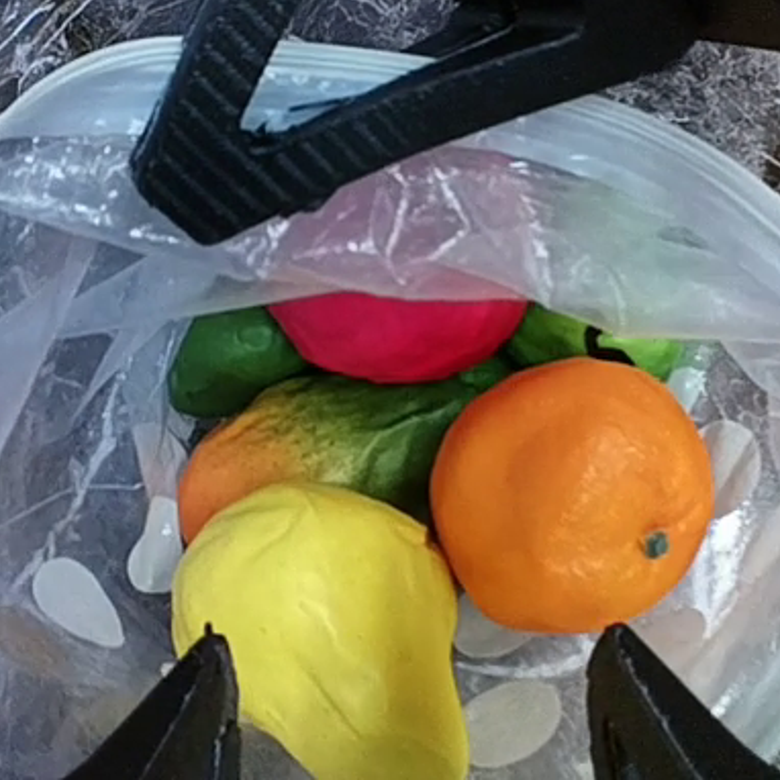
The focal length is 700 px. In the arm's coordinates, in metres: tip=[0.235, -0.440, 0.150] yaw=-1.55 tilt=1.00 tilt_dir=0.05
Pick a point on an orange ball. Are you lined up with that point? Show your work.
Orange ball: pixel (572, 472)
Spot straight below the gripper: (428, 675)
Gap right in the picture ≈ 0.032 m
Gap up in the picture ≈ 0.040 m
Picture right, in the arm's axes = (cos(yaw), sin(yaw)) = (cos(-1.55), sin(-1.55)) = (0.021, -1.000)
Picture up, in the arm's axes = (-sin(yaw), cos(yaw)) = (1.000, 0.021)
Move = gap right × picture right + gap up × picture up = 0.032 × (0.021, -1.000) + 0.040 × (1.000, 0.021) = (0.041, -0.031) m
Goal = tip + move = (0.235, -0.440) + (0.041, -0.031) = (0.276, -0.471) m
Distance to move = √(0.041² + (-0.031)²) = 0.051 m
Lined up (within 0.02 m)? 0.051 ≥ 0.02, so no
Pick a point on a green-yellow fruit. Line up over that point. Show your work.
Green-yellow fruit: pixel (323, 585)
Spot straight below the gripper: (428, 675)
Gap right in the picture ≈ -0.021 m
Gap up in the picture ≈ 0.017 m
Picture right, in the arm's axes = (cos(yaw), sin(yaw)) = (cos(-1.55), sin(-1.55)) = (0.021, -1.000)
Picture up, in the arm's axes = (-sin(yaw), cos(yaw)) = (1.000, 0.021)
Move = gap right × picture right + gap up × picture up = -0.021 × (0.021, -1.000) + 0.017 × (1.000, 0.021) = (0.017, 0.021) m
Goal = tip + move = (0.235, -0.440) + (0.017, 0.021) = (0.252, -0.419) m
Distance to move = √(0.017² + 0.021²) = 0.027 m
Lined up before the move (within 0.02 m)? 0.027 ≥ 0.02, so no
